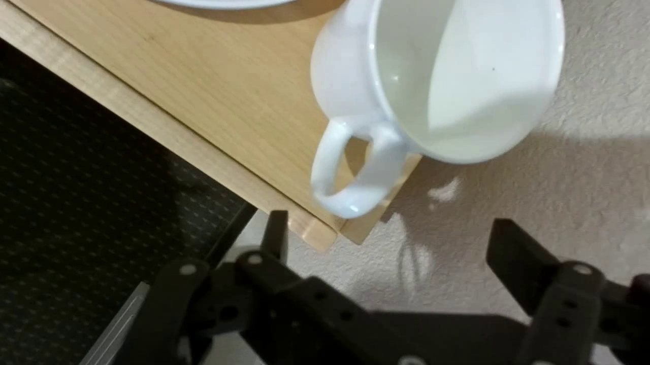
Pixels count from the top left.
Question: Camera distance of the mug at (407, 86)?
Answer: It's 17.3 centimeters away.

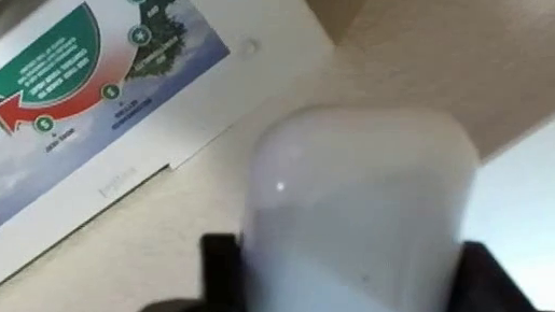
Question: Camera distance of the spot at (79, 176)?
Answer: It's 47.6 centimeters away.

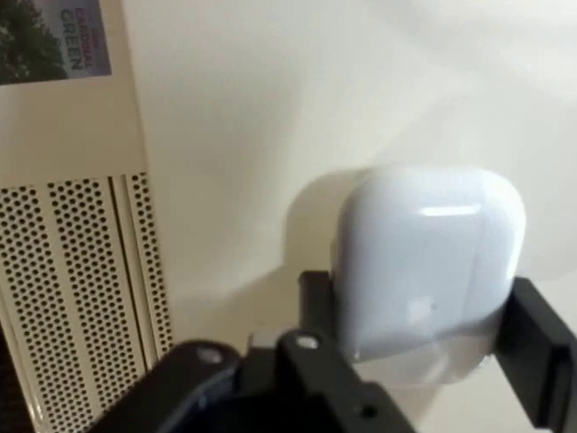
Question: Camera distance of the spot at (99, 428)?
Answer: It's 9.7 centimeters away.

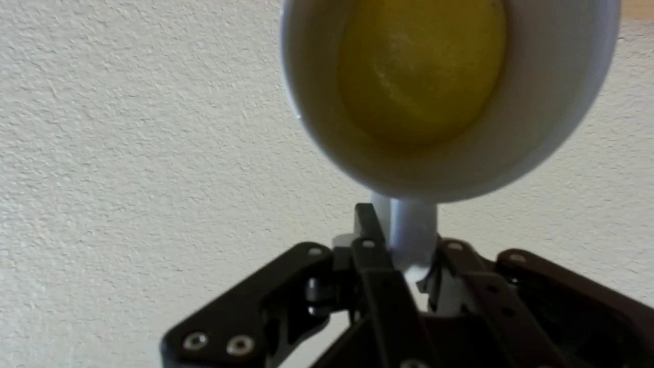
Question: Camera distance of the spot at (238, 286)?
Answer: It's 10.2 centimeters away.

